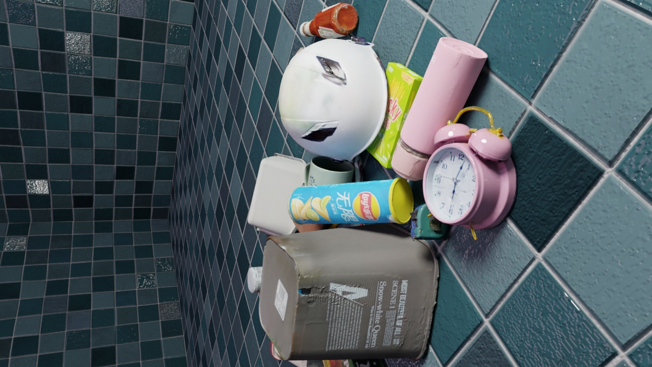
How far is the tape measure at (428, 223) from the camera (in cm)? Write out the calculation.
Opposite edges: (410, 226), (449, 226)
Physical size across the view ≈ 5.4 cm
Size in the image = 449 − 410 = 39 px
Focal length ≈ 470 px
Distance from the camera = focal length × physical size ÷ size in the image = 470 × 5.4 ÷ 39 = 65.1 cm
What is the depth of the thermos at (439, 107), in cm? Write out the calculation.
Opposite edges: (466, 41), (400, 176)
Physical size across the view ≈ 21.1 cm
Size in the image = √((466 − 400)² + (176 − 41)²) = 150 px
Distance from the camera = focal length × physical size ÷ size in the image = 470 × 21.1 ÷ 150 = 66.1 cm
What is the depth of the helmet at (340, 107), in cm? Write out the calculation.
Opposite edges: (332, 38), (333, 159)
Physical size across the view ≈ 21.9 cm
Size in the image = √((333 − 332)² + (159 − 38)²) = 121 px
Distance from the camera = focal length × physical size ÷ size in the image = 470 × 21.9 ÷ 121 = 85.1 cm
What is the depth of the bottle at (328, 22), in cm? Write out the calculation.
Opposite edges: (300, 34), (357, 14)
Physical size across the view ≈ 12.7 cm
Size in the image = √((357 − 300)² + (34 − 14)²) = 60 px
Distance from the camera = focal length × physical size ÷ size in the image = 470 × 12.7 ÷ 60 = 99.5 cm
